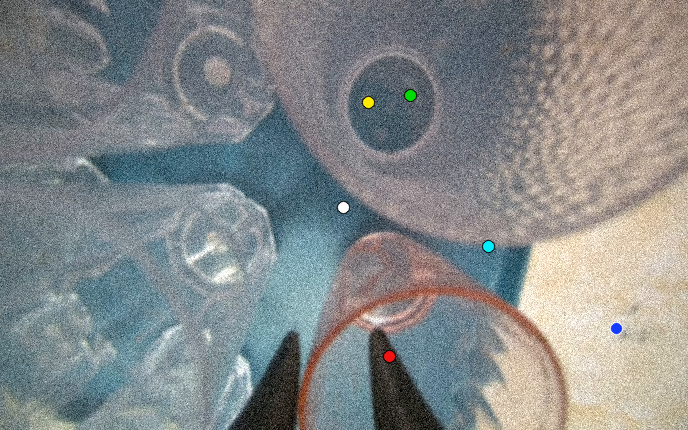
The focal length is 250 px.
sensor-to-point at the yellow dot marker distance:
12.7 cm.
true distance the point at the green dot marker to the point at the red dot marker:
11.1 cm.
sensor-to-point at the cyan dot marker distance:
14.4 cm.
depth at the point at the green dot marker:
12.7 cm.
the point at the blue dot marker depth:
16.0 cm.
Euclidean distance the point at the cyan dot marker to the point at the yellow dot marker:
10.0 cm.
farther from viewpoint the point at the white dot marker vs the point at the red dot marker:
The point at the white dot marker.
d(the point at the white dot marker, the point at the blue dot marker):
17.7 cm.
